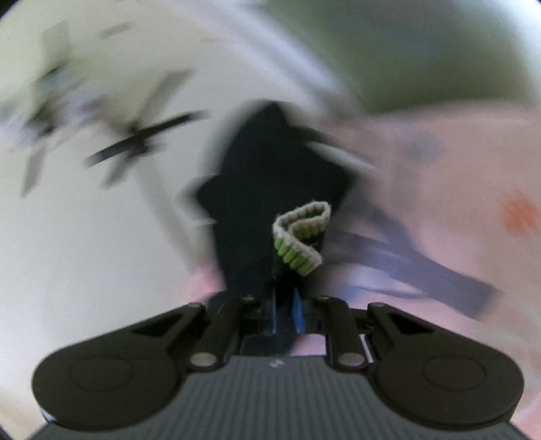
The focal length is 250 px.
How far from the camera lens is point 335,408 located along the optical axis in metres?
0.038

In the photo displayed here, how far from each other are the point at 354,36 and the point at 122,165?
0.428 m

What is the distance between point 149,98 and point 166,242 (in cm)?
26.4

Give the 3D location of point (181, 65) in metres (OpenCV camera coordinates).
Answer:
(-0.173, -0.285, 0.358)

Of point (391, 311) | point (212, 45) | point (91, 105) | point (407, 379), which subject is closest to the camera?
point (407, 379)

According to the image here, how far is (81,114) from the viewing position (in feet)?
0.987

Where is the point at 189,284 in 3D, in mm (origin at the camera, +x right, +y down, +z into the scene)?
(-172, 120, 459)

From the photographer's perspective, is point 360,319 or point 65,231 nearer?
point 360,319

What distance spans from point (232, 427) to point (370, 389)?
1.19 inches

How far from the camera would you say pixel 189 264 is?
0.452 meters

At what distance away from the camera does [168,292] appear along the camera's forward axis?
1.457 feet

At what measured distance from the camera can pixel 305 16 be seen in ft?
0.913

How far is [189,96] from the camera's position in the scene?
0.382 metres

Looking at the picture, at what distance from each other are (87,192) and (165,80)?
9.48 inches

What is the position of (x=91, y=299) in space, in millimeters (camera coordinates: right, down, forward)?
(-368, 151, 374)

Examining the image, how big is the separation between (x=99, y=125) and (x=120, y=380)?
17.48 inches

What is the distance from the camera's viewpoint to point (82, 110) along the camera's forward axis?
0.300 metres

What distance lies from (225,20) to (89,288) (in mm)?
566

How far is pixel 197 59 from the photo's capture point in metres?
0.367

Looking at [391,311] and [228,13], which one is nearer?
[391,311]

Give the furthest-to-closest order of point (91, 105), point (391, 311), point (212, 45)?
point (212, 45)
point (91, 105)
point (391, 311)

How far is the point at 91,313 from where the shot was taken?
377 millimetres

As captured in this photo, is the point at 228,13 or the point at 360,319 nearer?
the point at 360,319
